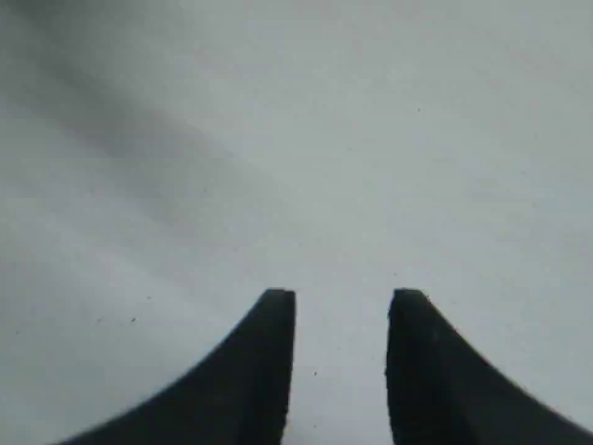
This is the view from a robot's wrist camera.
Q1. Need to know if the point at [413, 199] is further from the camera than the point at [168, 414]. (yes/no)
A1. yes

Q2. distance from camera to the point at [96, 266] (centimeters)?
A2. 33.9 cm

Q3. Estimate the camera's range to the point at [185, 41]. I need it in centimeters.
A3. 38.2 cm

